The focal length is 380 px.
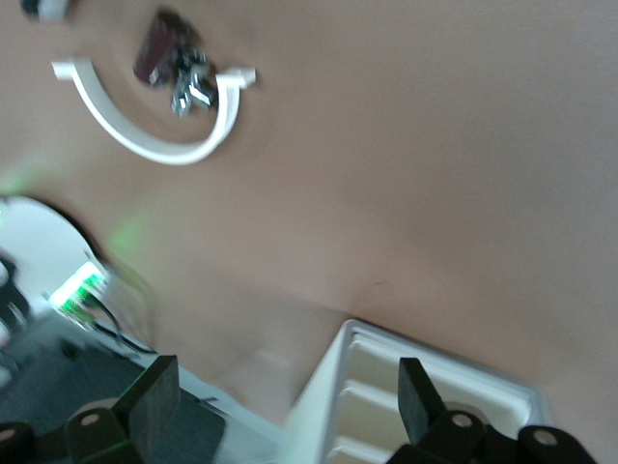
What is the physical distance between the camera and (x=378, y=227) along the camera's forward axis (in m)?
0.395

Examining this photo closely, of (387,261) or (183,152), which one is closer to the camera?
(183,152)

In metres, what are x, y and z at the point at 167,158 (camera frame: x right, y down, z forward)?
(-0.149, -0.080, 0.384)

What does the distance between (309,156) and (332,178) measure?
32 millimetres

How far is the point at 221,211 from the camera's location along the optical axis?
44.0cm

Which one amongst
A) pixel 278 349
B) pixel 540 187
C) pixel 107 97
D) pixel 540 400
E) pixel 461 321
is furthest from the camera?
pixel 278 349

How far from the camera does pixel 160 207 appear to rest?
0.464 metres

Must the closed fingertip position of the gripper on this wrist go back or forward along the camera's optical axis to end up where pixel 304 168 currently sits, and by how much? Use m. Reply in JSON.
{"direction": "forward", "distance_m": 0.208}

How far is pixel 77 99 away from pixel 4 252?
0.758 feet

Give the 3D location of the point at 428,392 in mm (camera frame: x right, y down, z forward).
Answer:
(38, 51, 121)

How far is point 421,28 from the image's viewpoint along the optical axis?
10.59 inches

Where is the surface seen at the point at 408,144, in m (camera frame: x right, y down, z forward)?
(0.085, -0.080, 0.327)

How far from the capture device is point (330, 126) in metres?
0.336

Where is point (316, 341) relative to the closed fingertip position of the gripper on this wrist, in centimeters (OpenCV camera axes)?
(1.7, 9.6, 39.8)

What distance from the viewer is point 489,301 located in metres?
0.420

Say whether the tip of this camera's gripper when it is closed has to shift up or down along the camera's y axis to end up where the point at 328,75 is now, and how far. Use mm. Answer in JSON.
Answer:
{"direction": "up", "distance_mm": 194}

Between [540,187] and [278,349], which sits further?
[278,349]

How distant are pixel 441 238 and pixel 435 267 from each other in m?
0.042

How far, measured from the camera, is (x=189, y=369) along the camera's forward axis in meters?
0.747

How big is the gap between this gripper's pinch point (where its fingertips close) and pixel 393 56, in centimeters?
24.5

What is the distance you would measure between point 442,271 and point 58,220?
50.7cm

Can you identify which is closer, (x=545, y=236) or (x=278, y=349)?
(x=545, y=236)

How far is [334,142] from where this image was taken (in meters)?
0.345

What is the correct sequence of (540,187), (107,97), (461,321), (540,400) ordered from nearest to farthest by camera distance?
(540,187)
(107,97)
(461,321)
(540,400)

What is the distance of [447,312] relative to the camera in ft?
1.473

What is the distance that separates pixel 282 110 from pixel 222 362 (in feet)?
1.682

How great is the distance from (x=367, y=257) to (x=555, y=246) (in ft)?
0.606
